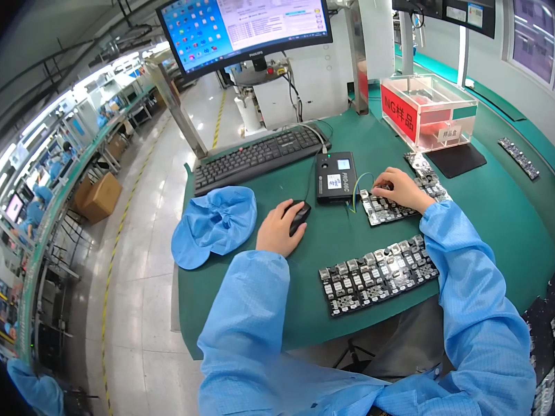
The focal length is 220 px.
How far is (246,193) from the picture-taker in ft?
1.762

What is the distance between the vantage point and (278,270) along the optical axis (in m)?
0.375

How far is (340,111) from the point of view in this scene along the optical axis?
0.903 m

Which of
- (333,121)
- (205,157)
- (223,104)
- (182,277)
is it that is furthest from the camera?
(223,104)

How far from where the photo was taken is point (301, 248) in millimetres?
440

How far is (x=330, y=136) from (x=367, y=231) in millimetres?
347

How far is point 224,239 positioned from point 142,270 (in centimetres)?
143.5

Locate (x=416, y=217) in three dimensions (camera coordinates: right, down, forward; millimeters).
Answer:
(304, 21, 399)

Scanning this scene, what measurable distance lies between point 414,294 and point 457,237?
5.28 inches

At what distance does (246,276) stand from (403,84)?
0.771 m

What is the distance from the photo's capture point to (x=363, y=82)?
0.595 meters

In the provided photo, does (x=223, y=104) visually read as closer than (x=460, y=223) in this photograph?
No

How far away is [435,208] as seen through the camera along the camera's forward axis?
0.328 m

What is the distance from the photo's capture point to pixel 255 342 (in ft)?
1.041

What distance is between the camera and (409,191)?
38.9 cm

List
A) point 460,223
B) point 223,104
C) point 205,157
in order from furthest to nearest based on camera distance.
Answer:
point 223,104 > point 205,157 > point 460,223

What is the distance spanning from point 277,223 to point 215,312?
0.707 feet

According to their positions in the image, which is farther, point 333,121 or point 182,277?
point 333,121

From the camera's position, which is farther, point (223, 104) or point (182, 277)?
point (223, 104)

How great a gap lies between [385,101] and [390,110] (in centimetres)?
4.2

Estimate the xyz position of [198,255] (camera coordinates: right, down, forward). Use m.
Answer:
(-0.191, 0.114, 0.485)

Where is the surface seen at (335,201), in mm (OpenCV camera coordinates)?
(132, -14, 480)

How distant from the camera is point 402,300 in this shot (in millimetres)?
315
